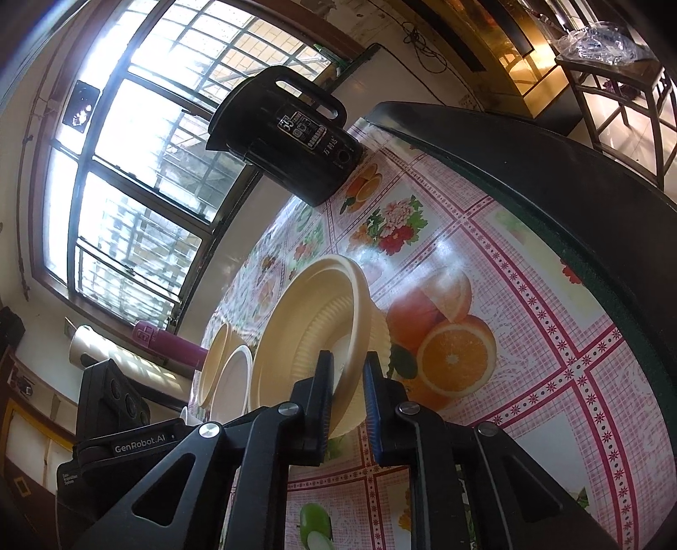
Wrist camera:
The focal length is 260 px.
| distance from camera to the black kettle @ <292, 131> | 33 cm. |
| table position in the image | <528, 338> |
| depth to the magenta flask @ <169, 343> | 53 cm. |
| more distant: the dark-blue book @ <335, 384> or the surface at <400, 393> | Dark-blue book not visible. |
